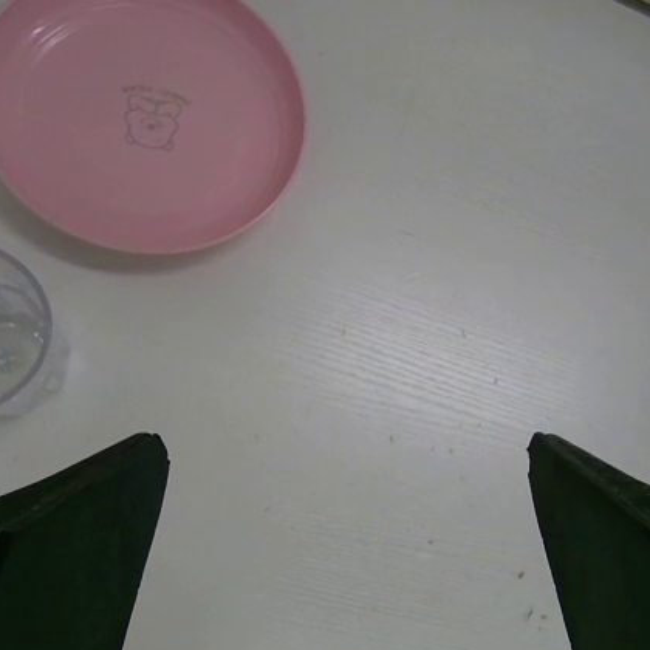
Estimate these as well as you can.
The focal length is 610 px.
The lateral move that lines the hand up with the pink plate located at <135, 116> is 148 millimetres left.
The forward distance from the fingertips along the approach axis to the pink plate located at <135, 116> is 304 millimetres.
